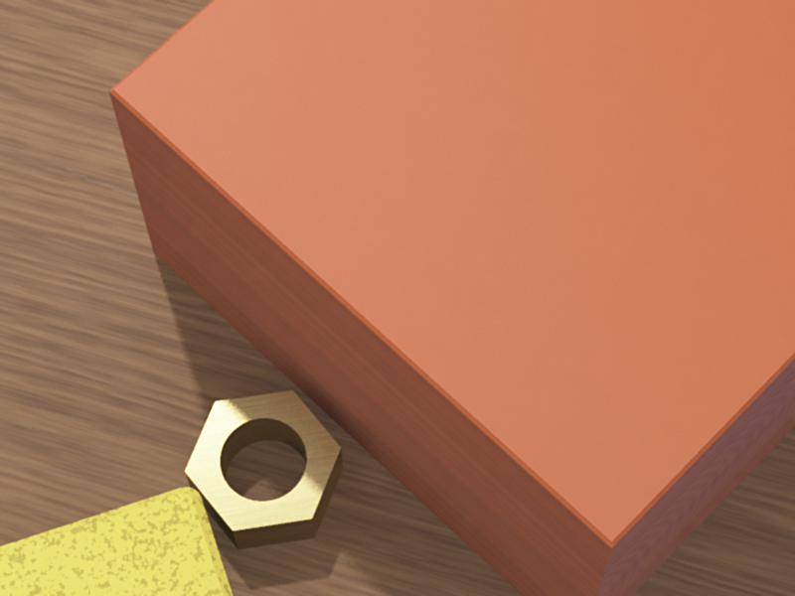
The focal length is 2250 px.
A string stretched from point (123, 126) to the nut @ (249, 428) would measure 3.3 inches.
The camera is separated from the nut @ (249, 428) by 21.2 inches.
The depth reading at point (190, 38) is 19.2 inches.
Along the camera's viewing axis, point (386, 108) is 18.9 inches out.
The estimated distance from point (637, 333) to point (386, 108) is 2.9 inches.
